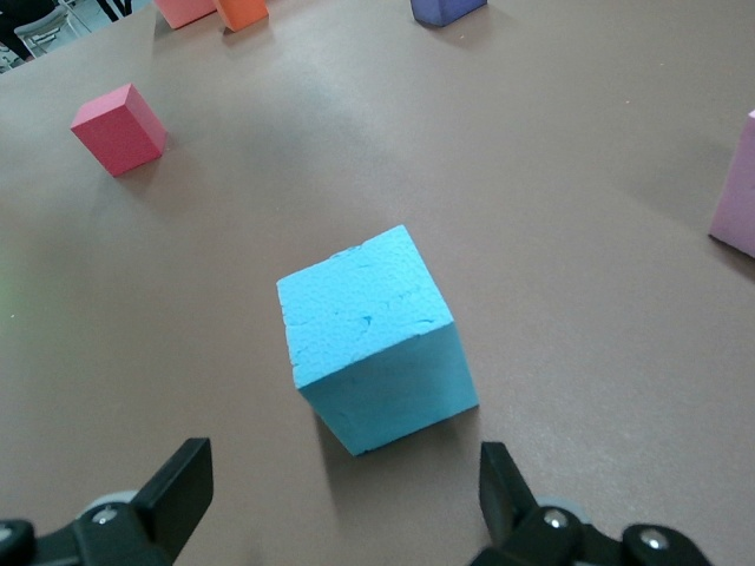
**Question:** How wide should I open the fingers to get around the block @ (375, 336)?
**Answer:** About 6.0 cm

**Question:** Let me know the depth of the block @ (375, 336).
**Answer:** About 16.3 cm

